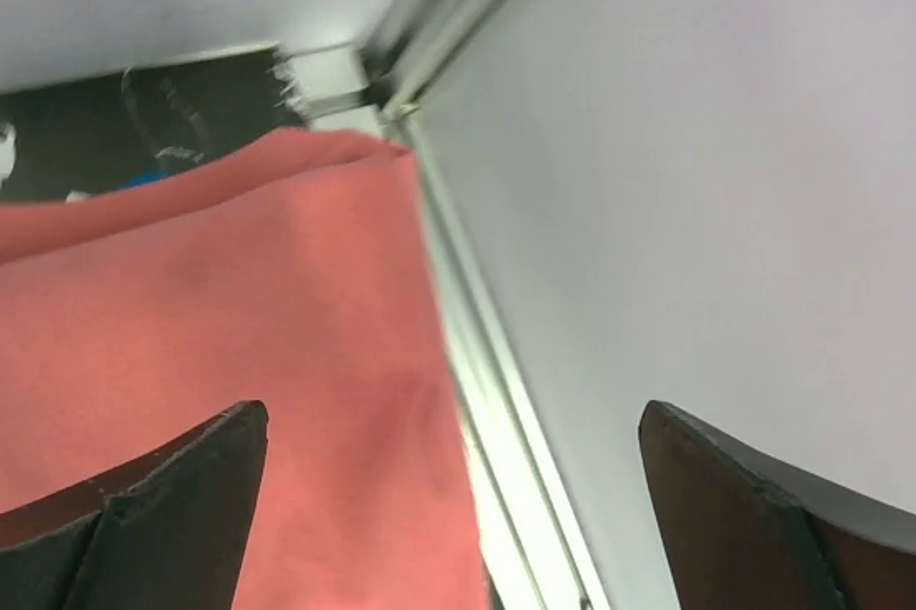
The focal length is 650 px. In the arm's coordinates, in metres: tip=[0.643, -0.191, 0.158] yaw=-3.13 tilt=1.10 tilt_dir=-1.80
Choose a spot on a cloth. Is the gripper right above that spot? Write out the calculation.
Cloth: at (89, 327)
Where the gripper would land: (351, 431)
Error right in the image ≈ -0.083 m
Error up in the image ≈ 0.030 m
Image right, in the arm's axes = (cos(yaw), sin(yaw)) = (cos(-3.13), sin(-3.13)) = (-1.000, -0.012)
Image up, in the arm's axes = (-sin(yaw), cos(yaw)) = (0.012, -1.000)
Move = error right × image right + error up × image up = -0.083 × (-1.000, -0.012) + 0.030 × (0.012, -1.000) = (0.083, -0.029) m
Goal = tip + move = (0.643, -0.191) + (0.083, -0.029) = (0.726, -0.220) m
Length of the move = √(0.083² + (-0.029)²) = 0.088 m
Lined up (within 0.02 m)? 0.088 ≥ 0.02, so no
